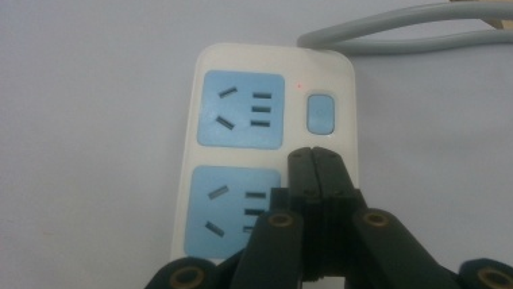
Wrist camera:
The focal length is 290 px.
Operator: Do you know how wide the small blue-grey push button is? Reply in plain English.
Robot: The estimated width of the small blue-grey push button is 1.2 cm.
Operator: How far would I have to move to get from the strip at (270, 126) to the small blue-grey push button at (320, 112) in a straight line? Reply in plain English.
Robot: distance from the strip to the small blue-grey push button is roughly 2.2 cm
